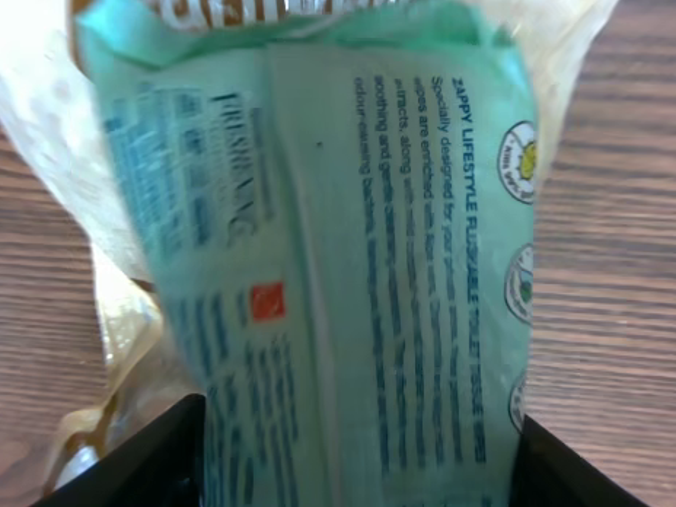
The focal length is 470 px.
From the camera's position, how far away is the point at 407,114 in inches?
3.00

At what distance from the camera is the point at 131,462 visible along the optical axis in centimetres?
6.6

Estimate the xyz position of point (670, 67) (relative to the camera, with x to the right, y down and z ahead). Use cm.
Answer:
(7.9, -4.4, 11.0)

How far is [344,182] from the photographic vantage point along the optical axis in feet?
0.25

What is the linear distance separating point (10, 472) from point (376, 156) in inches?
7.74

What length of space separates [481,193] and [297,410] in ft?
0.15

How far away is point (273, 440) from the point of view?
78 millimetres

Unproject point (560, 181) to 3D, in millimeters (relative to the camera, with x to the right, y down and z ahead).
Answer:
(58, -19, 123)

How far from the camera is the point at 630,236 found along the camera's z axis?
0.13 meters

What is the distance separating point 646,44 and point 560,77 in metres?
0.02

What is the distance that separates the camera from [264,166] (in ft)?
0.26

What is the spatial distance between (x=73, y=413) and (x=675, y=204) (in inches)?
7.88

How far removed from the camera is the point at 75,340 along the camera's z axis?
0.515 ft

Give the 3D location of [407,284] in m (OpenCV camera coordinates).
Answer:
(0.011, 0.005, 0.076)

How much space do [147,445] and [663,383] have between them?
14.6 centimetres

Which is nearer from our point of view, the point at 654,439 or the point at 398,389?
the point at 398,389

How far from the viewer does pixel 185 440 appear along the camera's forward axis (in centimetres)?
7.8

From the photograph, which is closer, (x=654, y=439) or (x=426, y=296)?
(x=426, y=296)

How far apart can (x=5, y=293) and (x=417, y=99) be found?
5.80 inches

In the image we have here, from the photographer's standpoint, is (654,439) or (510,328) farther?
(654,439)

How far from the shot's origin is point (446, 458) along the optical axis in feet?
0.25
